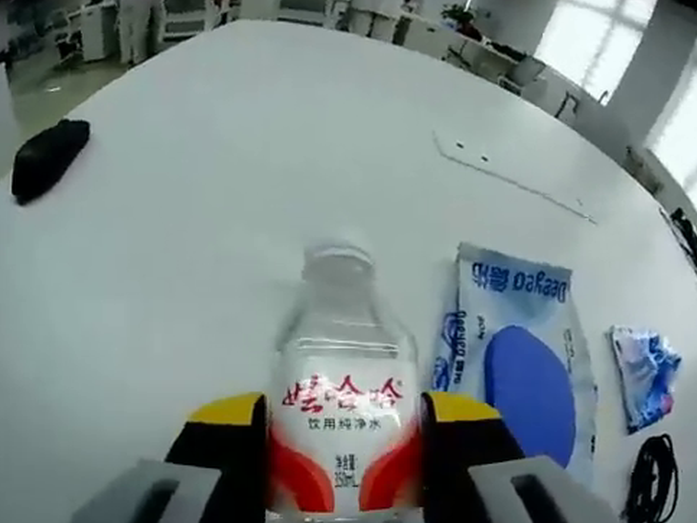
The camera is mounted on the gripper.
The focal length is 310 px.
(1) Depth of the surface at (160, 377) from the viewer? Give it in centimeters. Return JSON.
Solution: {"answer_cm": 11.5}
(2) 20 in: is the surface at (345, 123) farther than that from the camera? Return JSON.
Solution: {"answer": false}
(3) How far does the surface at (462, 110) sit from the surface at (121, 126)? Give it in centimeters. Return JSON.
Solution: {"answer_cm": 48.0}
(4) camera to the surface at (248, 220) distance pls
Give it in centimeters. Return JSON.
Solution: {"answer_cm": 18.5}
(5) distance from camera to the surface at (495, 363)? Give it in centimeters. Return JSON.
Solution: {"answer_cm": 14.9}
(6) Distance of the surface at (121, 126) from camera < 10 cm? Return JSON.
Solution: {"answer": false}
